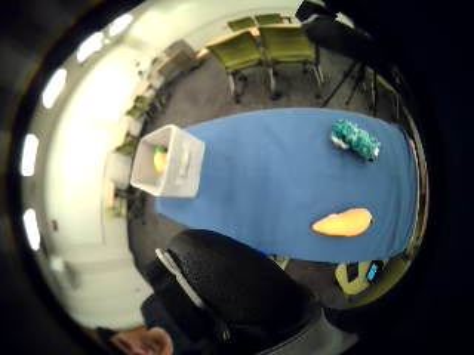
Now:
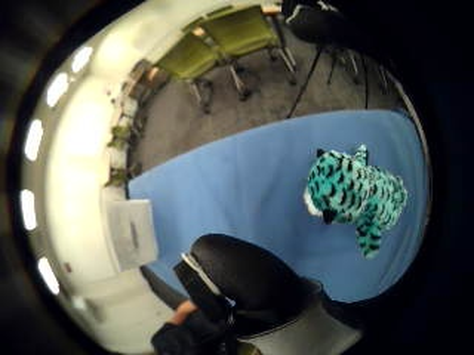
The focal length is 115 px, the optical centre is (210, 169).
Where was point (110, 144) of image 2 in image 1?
[129, 112]
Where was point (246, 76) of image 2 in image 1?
[279, 80]
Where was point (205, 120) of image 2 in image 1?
[233, 108]
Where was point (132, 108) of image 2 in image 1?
[158, 84]
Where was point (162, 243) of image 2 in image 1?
[206, 181]
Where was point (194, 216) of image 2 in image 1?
[255, 150]
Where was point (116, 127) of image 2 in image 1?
[140, 97]
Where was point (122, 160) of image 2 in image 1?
[136, 130]
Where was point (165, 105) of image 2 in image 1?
[194, 88]
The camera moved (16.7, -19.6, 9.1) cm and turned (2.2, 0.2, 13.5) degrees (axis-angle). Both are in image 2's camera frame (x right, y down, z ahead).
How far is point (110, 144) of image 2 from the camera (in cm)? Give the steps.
Match in image 1: (129, 112)
Lens distortion: too large to triangulate
Depth by eye ≈ 203.4 cm
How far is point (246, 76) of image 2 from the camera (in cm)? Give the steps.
Match in image 1: (279, 80)
Lens distortion: too large to triangulate
Depth by eye ≈ 93.6 cm
